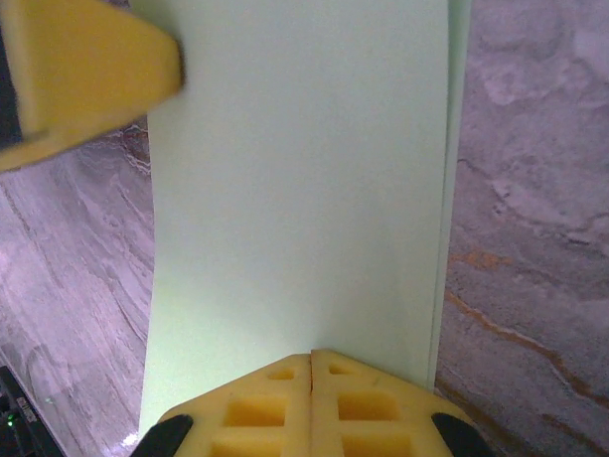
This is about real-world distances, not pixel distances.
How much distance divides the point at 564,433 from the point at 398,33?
0.070m

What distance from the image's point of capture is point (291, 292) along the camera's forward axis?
95mm

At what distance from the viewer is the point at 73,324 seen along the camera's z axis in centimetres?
22.8

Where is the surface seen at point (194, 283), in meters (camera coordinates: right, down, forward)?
(-0.035, 0.018, 0.125)

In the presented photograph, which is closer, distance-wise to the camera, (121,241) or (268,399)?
(268,399)

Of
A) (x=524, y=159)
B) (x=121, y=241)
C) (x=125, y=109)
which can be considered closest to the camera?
(x=524, y=159)

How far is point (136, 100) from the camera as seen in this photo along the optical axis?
0.318ft

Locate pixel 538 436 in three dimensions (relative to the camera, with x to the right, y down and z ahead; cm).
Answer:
(3.9, 3.4, 6.3)

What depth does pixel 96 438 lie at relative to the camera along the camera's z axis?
24.5cm

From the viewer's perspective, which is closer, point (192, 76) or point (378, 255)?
point (378, 255)

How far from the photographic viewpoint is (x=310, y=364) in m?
0.083

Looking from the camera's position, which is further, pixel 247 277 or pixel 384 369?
pixel 247 277

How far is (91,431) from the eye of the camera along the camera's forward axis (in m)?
0.251

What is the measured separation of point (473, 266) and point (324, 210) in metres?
0.032

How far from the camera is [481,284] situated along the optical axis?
65mm

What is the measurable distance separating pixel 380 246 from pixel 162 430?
0.049m

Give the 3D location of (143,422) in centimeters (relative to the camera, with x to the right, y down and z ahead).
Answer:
(-7.6, 9.2, 18.3)

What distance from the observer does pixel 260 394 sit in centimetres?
7.1

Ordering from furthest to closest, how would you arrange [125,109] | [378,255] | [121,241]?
[121,241] → [125,109] → [378,255]

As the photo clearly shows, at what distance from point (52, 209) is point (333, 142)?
0.193 meters

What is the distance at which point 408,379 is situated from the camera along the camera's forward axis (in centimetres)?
7.8

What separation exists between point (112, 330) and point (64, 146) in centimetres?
11.6

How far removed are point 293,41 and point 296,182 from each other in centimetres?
2.9
